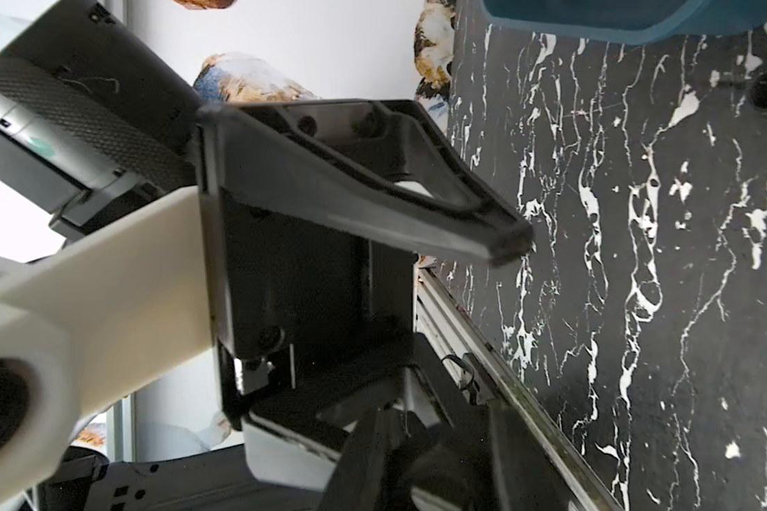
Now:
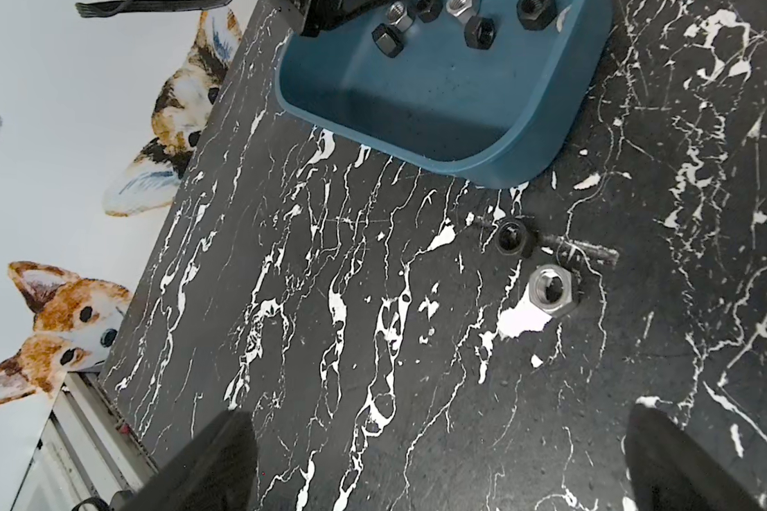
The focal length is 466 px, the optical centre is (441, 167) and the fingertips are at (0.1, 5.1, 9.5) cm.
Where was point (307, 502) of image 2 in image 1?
[597, 375]
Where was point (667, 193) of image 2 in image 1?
out of view
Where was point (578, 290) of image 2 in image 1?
out of view
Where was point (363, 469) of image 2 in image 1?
[640, 351]
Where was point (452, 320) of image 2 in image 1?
[710, 200]
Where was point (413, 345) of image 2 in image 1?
[670, 231]
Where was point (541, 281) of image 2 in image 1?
out of view
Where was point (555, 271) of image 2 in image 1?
out of view
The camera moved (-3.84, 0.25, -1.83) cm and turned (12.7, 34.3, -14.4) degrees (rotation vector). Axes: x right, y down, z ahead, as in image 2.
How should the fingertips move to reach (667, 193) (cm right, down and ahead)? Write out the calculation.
In image 1: out of view, so can't triangulate
Depth ≈ 23.8 cm
Right of the camera = (x - centre x) · depth / focal length = (667 - 441) · 23.8 / 466 = 11.5 cm
Down from the camera = (y - centre y) · depth / focal length = (193 - 167) · 23.8 / 466 = 1.3 cm
From the fingertips = (right, down, depth) - fingertips = (11.5, 1.3, 23.8) - (0.1, 5.1, 9.5) = (11.4, -3.8, 14.3) cm
If I closed now, would that point be between the fingertips? no
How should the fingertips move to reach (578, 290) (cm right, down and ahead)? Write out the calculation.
In image 1: out of view, so can't triangulate
Depth ≈ 24.6 cm
Right of the camera ≈ 7.2 cm
Down from the camera ≈ 6.1 cm
From the fingertips = (right, down, depth) - fingertips = (7.2, 6.1, 24.6) - (0.1, 5.1, 9.5) = (7.1, 1.0, 15.1) cm
If I closed now, would that point be between the fingertips? no
